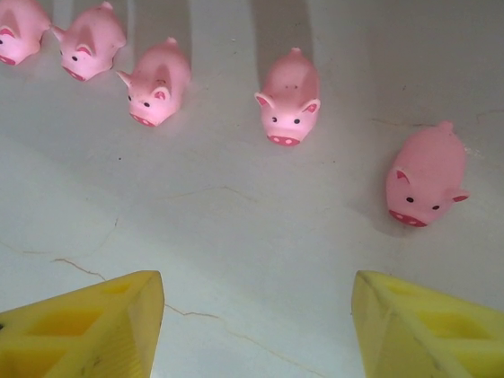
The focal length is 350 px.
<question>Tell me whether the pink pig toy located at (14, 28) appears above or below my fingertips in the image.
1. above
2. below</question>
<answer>1. above</answer>
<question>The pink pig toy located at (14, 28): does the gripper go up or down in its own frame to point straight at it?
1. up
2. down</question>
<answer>1. up</answer>
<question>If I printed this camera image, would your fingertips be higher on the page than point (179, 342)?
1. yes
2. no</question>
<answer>1. yes</answer>
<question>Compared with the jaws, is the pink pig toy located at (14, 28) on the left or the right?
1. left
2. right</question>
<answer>1. left</answer>
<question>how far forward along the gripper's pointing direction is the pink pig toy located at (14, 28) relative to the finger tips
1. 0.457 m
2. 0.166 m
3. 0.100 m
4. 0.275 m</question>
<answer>2. 0.166 m</answer>
